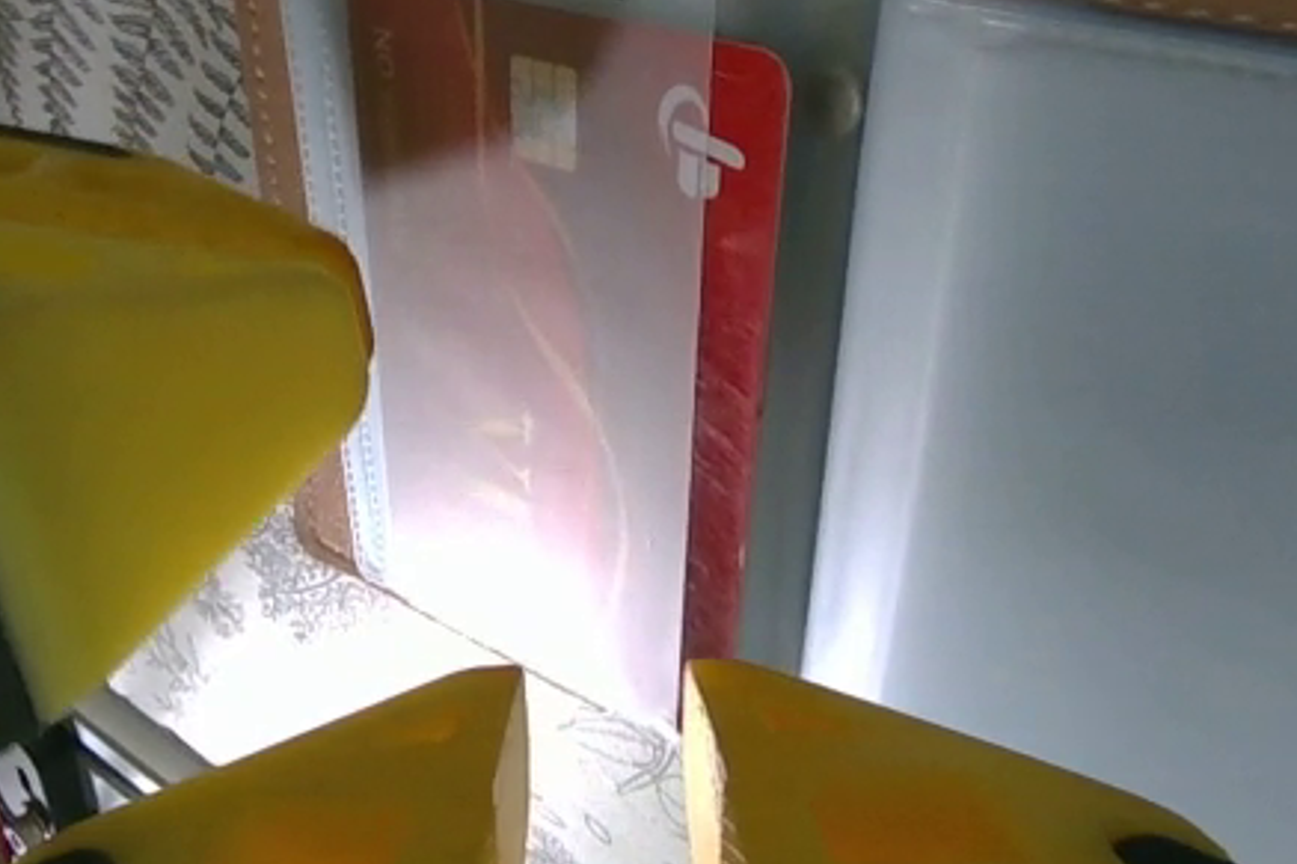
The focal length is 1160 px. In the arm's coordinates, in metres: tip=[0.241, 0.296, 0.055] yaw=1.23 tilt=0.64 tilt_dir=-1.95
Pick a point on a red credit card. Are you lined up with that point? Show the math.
Red credit card: pixel (568, 369)
Spot straight below the gripper: (800, 519)
Error right in the image ≈ -0.028 m
Error up in the image ≈ 0.009 m
Image right, in the arm's axes = (cos(yaw), sin(yaw)) = (cos(1.23), sin(1.23)) = (0.334, 0.942)
Image up, in the arm's axes = (-sin(yaw), cos(yaw)) = (-0.942, 0.334)
Move = error right · image right + error up · image up = -0.028 · (0.334, 0.942) + 0.009 · (-0.942, 0.334) = (-0.018, -0.023) m
Goal = tip + move = (0.241, 0.296) + (-0.018, -0.023) = (0.223, 0.273) m
Length of the move = √((-0.018)² + (-0.023)²) = 0.029 m
Lined up (within 0.02 m)? 0.029 ≥ 0.02, so no
